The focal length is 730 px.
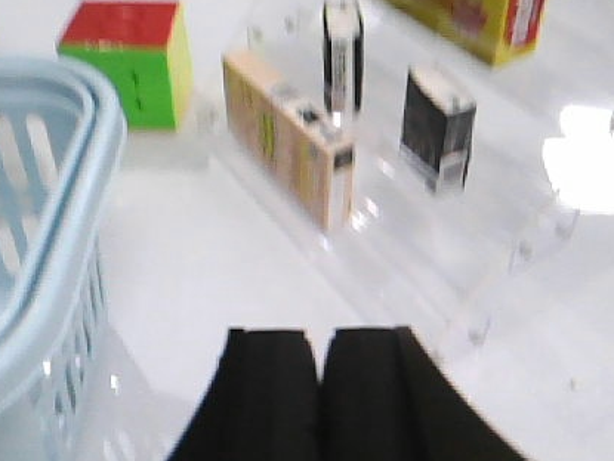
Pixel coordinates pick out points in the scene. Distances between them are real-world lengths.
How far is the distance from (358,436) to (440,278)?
444mm

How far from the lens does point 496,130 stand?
652mm

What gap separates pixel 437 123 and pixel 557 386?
18.2 cm

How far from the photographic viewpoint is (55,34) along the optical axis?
74.3 cm

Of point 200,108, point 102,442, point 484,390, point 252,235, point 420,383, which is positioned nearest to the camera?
point 420,383

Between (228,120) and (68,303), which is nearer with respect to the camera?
(68,303)

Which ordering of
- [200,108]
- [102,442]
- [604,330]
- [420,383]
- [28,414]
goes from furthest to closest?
1. [200,108]
2. [604,330]
3. [102,442]
4. [28,414]
5. [420,383]

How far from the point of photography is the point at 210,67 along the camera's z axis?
0.710m

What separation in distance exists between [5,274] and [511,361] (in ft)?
1.097

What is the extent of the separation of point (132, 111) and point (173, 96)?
0.039 m

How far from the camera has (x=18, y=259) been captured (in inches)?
18.63

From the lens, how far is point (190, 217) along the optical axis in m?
0.563

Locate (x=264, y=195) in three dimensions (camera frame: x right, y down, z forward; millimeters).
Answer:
(-34, -28, 580)

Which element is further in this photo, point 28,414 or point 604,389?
point 604,389

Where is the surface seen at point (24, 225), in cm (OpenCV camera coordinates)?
(-17.7, -0.4, 46.0)

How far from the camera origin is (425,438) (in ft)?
0.278

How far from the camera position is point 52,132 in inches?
15.76

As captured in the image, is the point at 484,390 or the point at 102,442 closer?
the point at 102,442

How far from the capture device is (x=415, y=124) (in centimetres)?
46.2

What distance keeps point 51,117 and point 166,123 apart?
0.237 meters

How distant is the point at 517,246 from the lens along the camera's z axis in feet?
1.366

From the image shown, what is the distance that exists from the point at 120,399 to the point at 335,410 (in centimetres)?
38.4

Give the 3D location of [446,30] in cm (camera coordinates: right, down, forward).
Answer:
(9.2, -13.2, 47.5)
